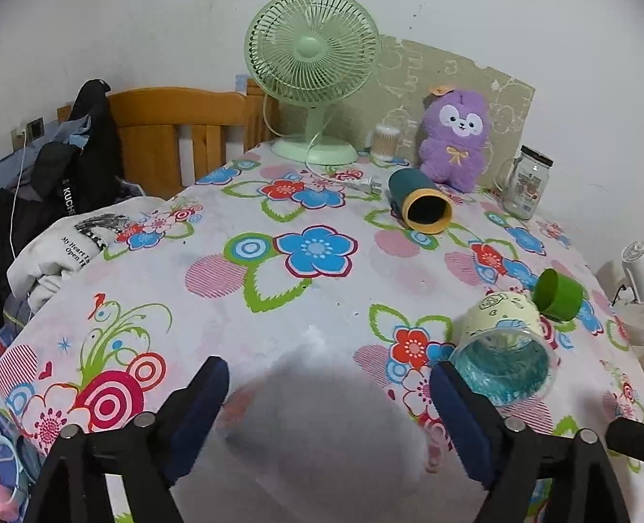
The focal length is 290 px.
Find the depth of the pale yellow cup. Report lengths in mm. Answer in JSON.
Answer:
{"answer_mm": 201}
Give the pixel coordinates of a green cup. Answer in JSON.
Answer:
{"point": [560, 294]}
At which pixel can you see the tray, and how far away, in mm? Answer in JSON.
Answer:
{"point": null, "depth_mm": null}
what is distance of point (414, 326) to the camera
Report lengths in mm. Answer in JSON.
Answer:
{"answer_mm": 231}
